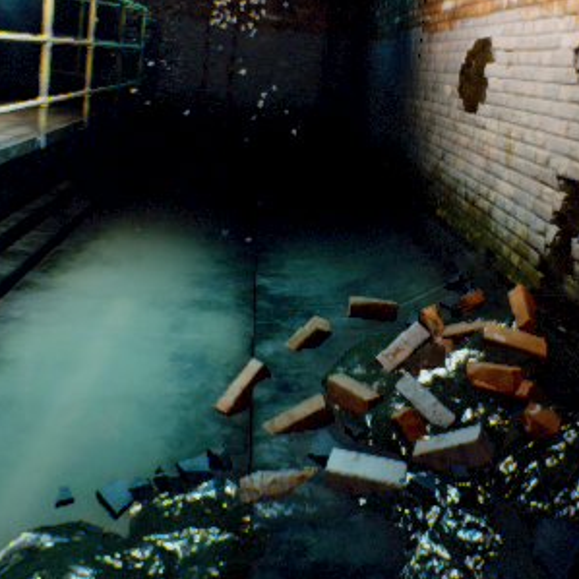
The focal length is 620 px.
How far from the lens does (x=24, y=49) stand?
26.7 ft

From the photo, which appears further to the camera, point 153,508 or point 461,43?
point 461,43

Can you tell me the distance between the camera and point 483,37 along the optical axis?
4075 millimetres

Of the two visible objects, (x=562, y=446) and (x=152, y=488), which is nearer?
(x=562, y=446)

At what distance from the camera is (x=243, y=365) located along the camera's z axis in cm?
394

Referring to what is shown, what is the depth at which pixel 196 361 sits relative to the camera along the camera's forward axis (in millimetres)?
3944

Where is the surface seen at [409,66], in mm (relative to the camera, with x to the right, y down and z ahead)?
(1323, -2453, 6413)

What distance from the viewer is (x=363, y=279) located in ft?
15.9

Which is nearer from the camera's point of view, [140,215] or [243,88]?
[140,215]

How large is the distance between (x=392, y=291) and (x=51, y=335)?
220 centimetres

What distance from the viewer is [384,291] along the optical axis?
453 centimetres

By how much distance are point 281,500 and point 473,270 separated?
2.03m

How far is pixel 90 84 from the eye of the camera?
5988mm

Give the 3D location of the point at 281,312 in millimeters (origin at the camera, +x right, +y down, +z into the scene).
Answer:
(-26, 130, 4384)

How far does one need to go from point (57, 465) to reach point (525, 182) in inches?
108

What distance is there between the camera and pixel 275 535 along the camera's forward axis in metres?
2.49

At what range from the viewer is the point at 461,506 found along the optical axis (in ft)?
7.50

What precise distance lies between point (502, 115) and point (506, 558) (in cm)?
268

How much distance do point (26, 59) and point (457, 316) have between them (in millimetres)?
7066

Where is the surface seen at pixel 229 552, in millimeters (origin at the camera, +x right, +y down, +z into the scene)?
(-181, 882, 2402)

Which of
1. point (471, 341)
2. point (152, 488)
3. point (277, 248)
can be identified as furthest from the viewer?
point (277, 248)

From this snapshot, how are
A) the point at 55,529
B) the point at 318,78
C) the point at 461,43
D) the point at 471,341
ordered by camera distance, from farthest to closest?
the point at 318,78 → the point at 461,43 → the point at 471,341 → the point at 55,529

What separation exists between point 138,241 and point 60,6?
17.4 ft
